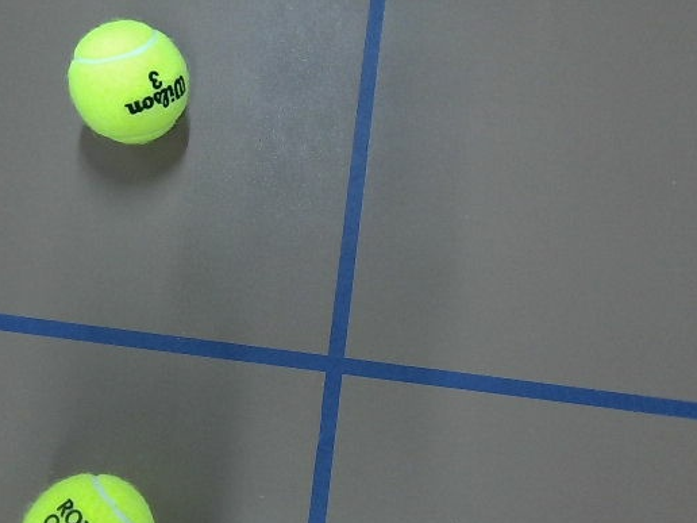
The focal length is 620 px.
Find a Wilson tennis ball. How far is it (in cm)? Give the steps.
Position in the image: (128, 79)
Edge pixels: (73, 54), (183, 109)
Size in pixels = sqrt((183 - 73)**2 + (109 - 54)**2) = 123 px
Real size ~ 6.7 cm
Depth = focal length * real size / size in pixels = 620 * 6.7 / 123 = 33.8 cm
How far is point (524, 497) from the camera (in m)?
0.369
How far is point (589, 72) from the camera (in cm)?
41.3
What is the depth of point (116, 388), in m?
0.376
